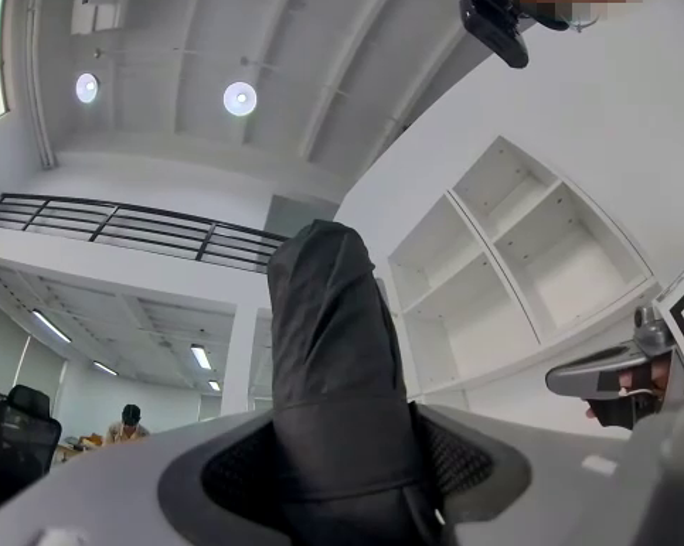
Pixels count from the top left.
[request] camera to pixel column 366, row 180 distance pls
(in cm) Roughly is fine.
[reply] 229 centimeters
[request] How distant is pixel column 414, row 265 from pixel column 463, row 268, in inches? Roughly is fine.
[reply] 17 inches
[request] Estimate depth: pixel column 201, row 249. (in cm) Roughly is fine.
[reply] 236 centimeters
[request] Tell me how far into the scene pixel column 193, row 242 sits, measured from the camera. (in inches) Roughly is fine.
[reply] 94 inches
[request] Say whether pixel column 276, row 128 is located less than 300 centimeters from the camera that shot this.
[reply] no
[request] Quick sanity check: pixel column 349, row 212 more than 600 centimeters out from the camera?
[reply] no
